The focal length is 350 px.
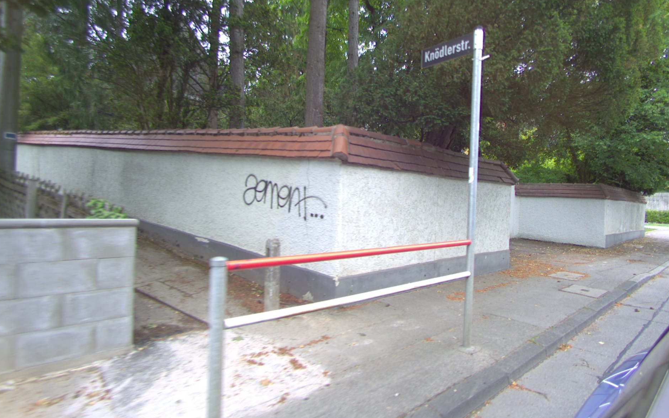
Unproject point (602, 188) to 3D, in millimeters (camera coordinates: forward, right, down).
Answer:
(13247, 10016, -731)

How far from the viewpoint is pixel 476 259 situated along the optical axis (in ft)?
22.0

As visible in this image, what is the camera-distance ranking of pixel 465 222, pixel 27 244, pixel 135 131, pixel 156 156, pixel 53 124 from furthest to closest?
pixel 53 124
pixel 135 131
pixel 156 156
pixel 465 222
pixel 27 244

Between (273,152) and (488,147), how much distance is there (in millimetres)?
15933

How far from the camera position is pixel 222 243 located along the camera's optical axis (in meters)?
5.73

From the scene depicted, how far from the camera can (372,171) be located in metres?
4.71

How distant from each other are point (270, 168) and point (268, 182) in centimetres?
20

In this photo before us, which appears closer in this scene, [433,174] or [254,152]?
[254,152]

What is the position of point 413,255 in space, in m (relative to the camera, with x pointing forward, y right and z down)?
(5.45, 1.22, 0.68)

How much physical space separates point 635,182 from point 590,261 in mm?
8985

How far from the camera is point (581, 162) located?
17973 millimetres

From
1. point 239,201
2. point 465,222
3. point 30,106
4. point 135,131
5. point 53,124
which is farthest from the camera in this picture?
point 53,124

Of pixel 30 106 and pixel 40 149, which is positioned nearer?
pixel 40 149

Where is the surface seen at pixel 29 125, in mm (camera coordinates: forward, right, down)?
(12307, -10756, -2840)

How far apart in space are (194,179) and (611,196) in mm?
14681

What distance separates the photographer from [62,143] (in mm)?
10023

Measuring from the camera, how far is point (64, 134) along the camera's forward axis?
10435 mm

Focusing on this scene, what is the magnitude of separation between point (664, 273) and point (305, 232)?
8.88 m

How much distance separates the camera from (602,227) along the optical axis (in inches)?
521

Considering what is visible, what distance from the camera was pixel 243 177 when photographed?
17.8 feet

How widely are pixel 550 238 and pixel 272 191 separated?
13.1 m

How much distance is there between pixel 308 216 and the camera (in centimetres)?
465
